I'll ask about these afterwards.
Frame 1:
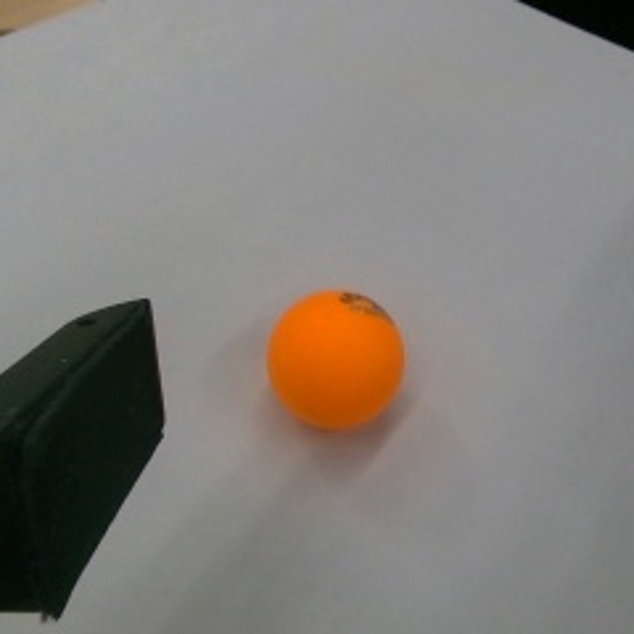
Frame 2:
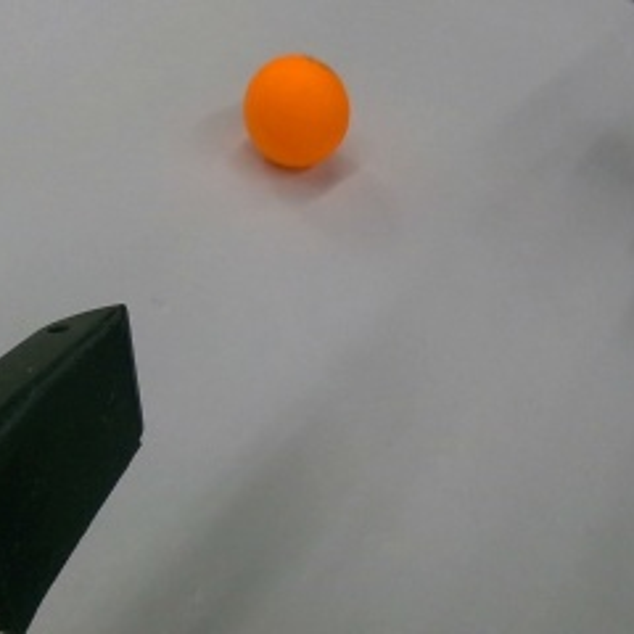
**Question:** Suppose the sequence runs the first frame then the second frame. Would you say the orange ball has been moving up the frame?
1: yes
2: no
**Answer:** 1

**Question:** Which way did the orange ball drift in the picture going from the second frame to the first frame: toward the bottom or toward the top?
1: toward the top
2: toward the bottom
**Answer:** 2

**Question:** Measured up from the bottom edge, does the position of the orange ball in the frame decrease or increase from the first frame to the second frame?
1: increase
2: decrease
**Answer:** 1

